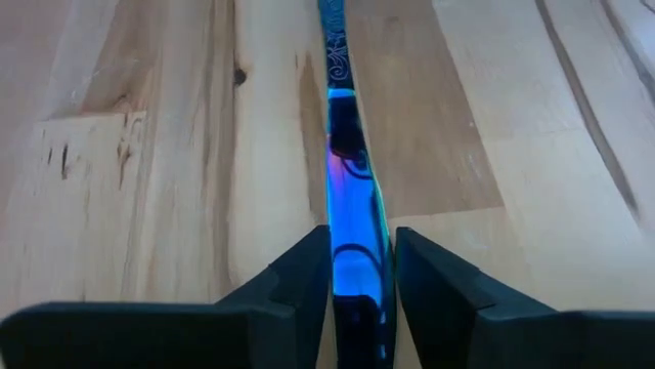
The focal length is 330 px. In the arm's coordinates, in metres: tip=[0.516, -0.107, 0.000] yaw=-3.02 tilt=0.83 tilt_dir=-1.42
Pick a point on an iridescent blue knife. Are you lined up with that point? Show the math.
Iridescent blue knife: pixel (348, 205)
Where the gripper would land if it went straight down: (361, 245)
Offset right in the picture: about -0.004 m
Offset up in the picture: about 0.011 m
Picture right, in the arm's axes = (cos(yaw), sin(yaw)) = (cos(-3.02), sin(-3.02)) = (-0.993, -0.121)
Picture up, in the arm's axes = (-sin(yaw), cos(yaw)) = (0.121, -0.993)
Move = offset right * picture right + offset up * picture up = -0.004 * (-0.993, -0.121) + 0.011 * (0.121, -0.993) = (0.005, -0.010) m
Goal = tip + move = (0.516, -0.107) + (0.005, -0.010) = (0.521, -0.117) m
Length of the move = sqrt(0.005^2 + (-0.010)^2) = 0.011 m
Lined up (within 0.02 m)? 0.011 < 0.02, so yes
